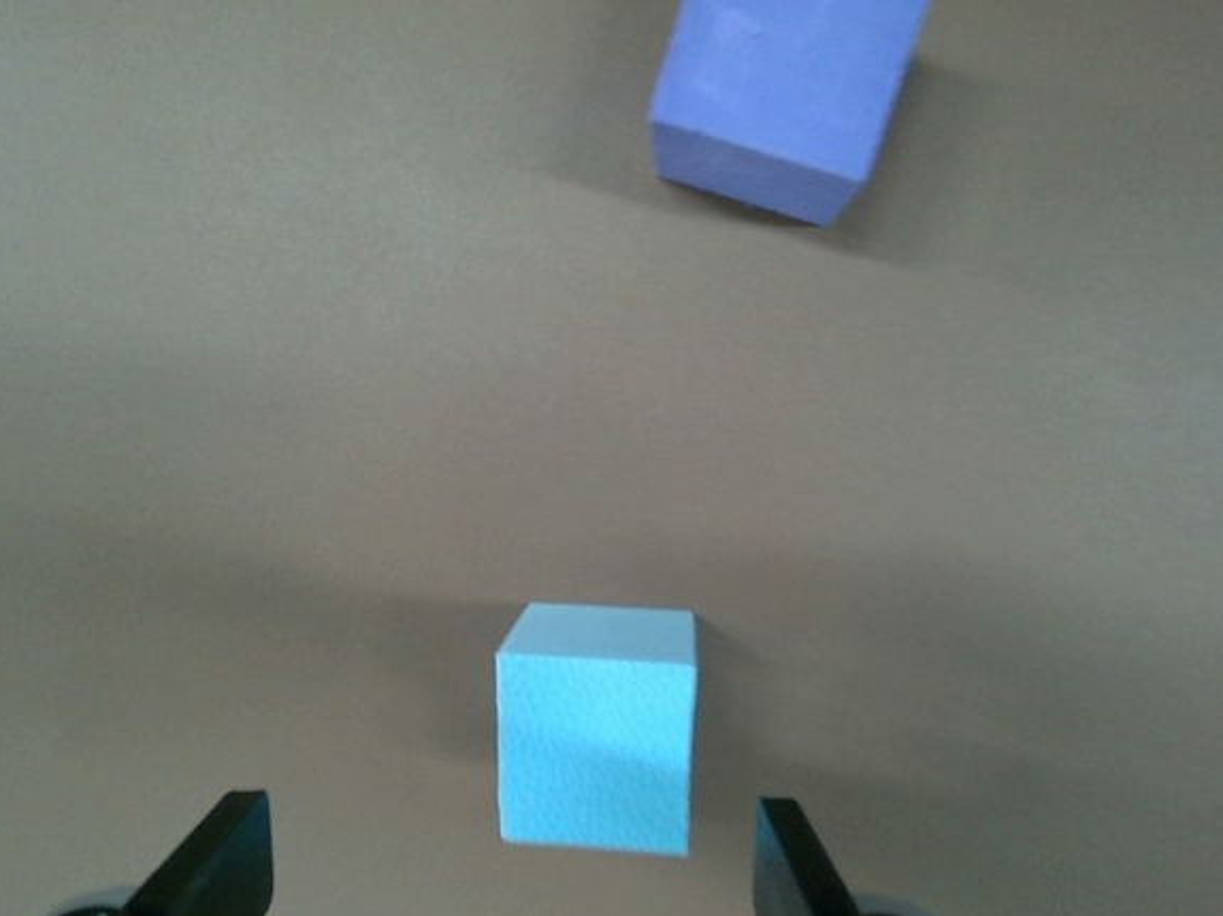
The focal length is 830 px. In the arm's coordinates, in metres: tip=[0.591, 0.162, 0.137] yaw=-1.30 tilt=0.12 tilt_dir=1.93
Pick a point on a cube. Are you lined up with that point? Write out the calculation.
Cube: at (599, 723)
Spot straight below the gripper: (566, 687)
Offset right in the picture ≈ 0.010 m
Offset up in the picture ≈ -0.010 m
Picture right, in the arm's axes = (cos(yaw), sin(yaw)) = (cos(-1.30), sin(-1.30)) = (0.267, -0.964)
Picture up, in the arm's axes = (-sin(yaw), cos(yaw)) = (0.964, 0.267)
Move = offset right × picture right + offset up × picture up = 0.010 × (0.267, -0.964) + (-0.010) × (0.964, 0.267) = (-0.007, -0.012) m
New position = tip + move = (0.591, 0.162) + (-0.007, -0.012) = (0.584, 0.150) m
Distance to move = √((-0.007)² + (-0.012)²) = 0.014 m
Lined up (within 0.02 m)? 0.014 < 0.02, so yes
